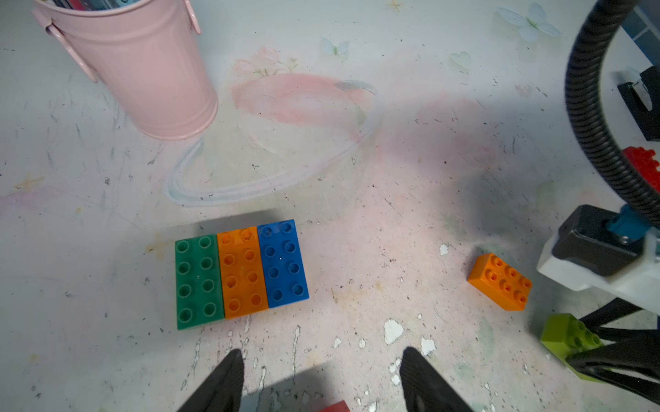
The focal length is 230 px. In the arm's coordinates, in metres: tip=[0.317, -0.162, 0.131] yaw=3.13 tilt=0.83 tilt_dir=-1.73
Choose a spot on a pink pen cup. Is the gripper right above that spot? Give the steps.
Pink pen cup: pixel (143, 71)
Going straight down, the gripper lands at: (302, 329)
Error right in the image ~ -0.135 m
Error up in the image ~ 0.183 m
Image right, in the arm's axes = (cos(yaw), sin(yaw)) = (cos(3.13), sin(3.13)) = (-1.000, 0.012)
Image up, in the arm's axes = (-sin(yaw), cos(yaw)) = (-0.012, -1.000)
Move = error right * image right + error up * image up = -0.135 * (-1.000, 0.012) + 0.183 * (-0.012, -1.000) = (0.133, -0.185) m
New position = tip + move = (0.317, -0.162) + (0.133, -0.185) = (0.450, -0.347) m
Length of the move = sqrt(0.133**2 + (-0.185)**2) = 0.228 m
Lined up (within 0.02 m)? 0.228 >= 0.02, so no
